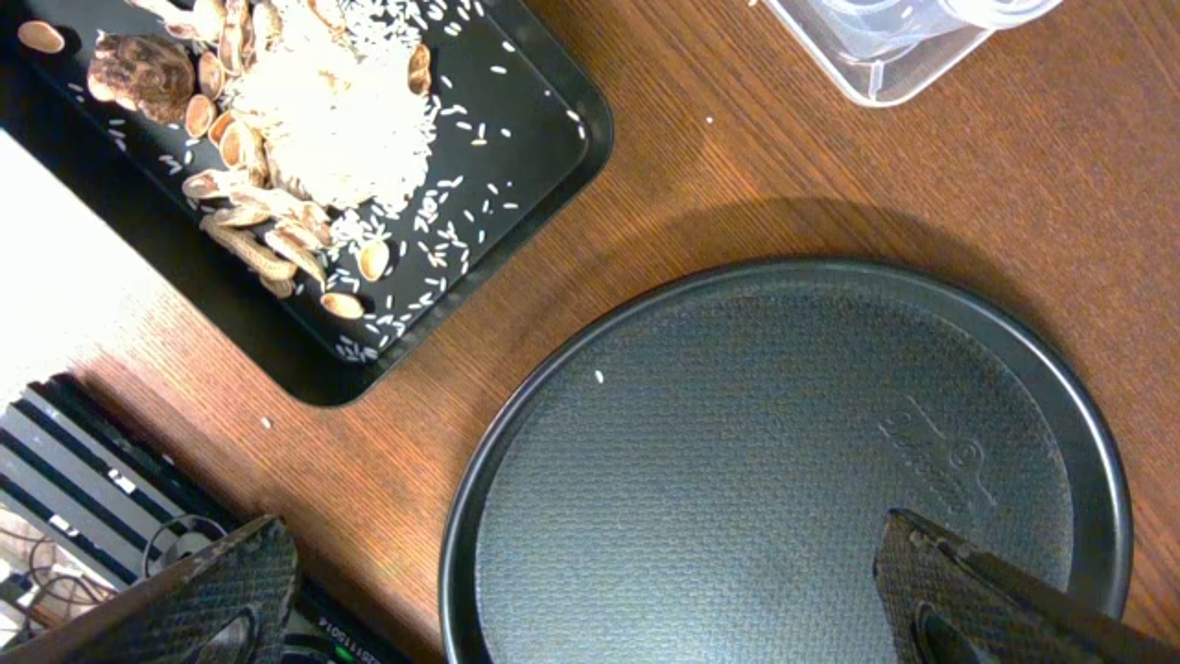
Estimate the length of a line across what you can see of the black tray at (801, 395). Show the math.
Physical size: about 33.6 cm
Edge pixels: (470, 463), (1115, 459)
Size in the image = sqrt((1115 - 470)^2 + (463 - 459)^2) = 645 px
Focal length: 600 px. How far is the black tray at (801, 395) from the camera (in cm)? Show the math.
Depth = focal length * physical size / size in the image = 600 * 33.6 / 645 = 31.3 cm
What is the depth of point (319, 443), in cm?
31.6
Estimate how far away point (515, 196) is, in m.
0.29
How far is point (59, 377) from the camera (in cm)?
30.3
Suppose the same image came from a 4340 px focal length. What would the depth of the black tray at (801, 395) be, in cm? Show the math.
Depth = focal length * physical size / size in the image = 4340 * 33.6 / 645 = 226.1 cm
